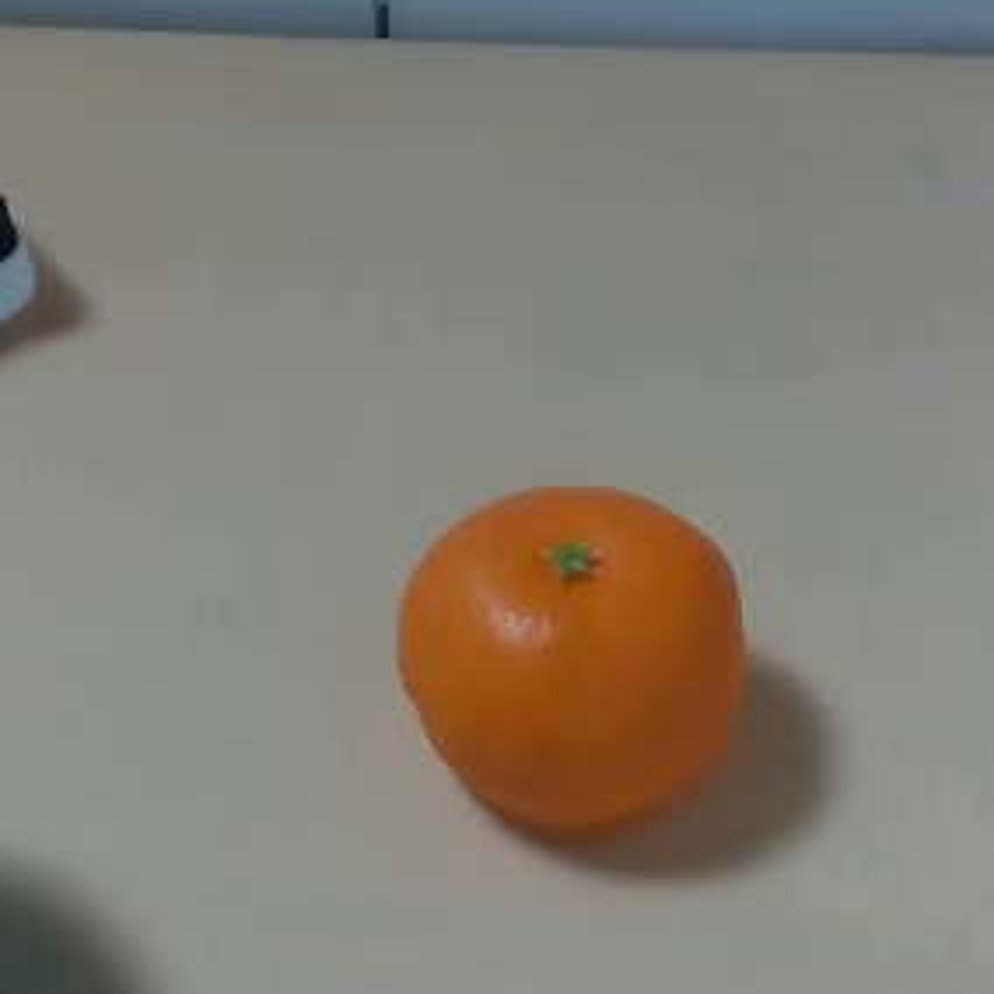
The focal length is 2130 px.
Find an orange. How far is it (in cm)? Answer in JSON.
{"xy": [575, 656], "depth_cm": 43.3}
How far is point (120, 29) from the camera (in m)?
0.684
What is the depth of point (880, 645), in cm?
50.6
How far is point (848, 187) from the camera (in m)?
0.628
